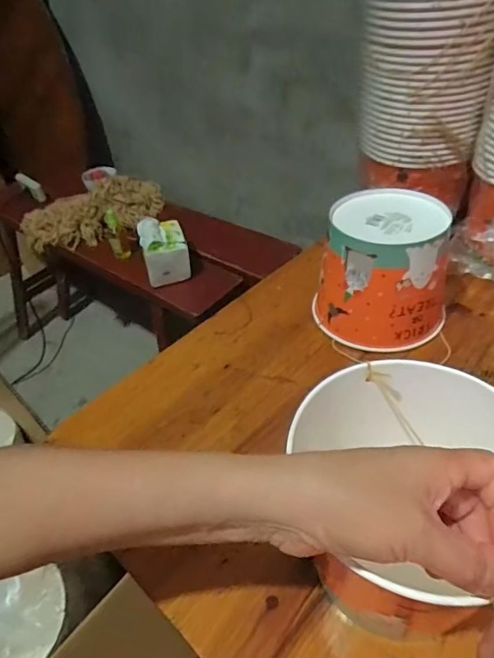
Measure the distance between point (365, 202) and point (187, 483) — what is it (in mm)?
417

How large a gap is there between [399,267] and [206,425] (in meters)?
0.261

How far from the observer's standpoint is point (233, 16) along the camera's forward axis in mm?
1110

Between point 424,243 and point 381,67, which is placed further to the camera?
point 381,67

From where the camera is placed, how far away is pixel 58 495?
241 mm

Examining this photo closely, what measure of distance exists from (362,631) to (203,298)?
784mm

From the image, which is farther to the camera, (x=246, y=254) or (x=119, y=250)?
(x=246, y=254)

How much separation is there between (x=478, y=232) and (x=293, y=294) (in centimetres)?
25.3

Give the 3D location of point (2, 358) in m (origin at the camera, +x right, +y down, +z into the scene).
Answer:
(-0.811, 0.099, 1.520)

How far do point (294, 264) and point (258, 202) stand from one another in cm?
69.6

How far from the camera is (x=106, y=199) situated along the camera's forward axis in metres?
1.224

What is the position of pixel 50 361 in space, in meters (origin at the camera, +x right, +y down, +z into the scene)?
(-0.678, 0.113, 1.586)

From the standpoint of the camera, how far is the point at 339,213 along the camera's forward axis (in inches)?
20.92

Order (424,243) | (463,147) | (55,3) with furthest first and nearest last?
1. (55,3)
2. (463,147)
3. (424,243)

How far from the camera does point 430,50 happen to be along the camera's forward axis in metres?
0.522

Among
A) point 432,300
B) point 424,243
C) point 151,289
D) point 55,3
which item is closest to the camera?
point 424,243

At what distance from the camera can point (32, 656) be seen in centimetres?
55.3

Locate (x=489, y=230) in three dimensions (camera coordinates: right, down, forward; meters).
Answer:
(0.309, -0.125, 0.584)

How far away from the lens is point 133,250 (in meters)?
1.191

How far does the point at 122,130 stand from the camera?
151.7cm

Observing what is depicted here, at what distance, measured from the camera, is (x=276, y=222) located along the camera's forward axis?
51.96 inches

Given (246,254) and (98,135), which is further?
(98,135)

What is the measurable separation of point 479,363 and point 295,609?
1.074 feet
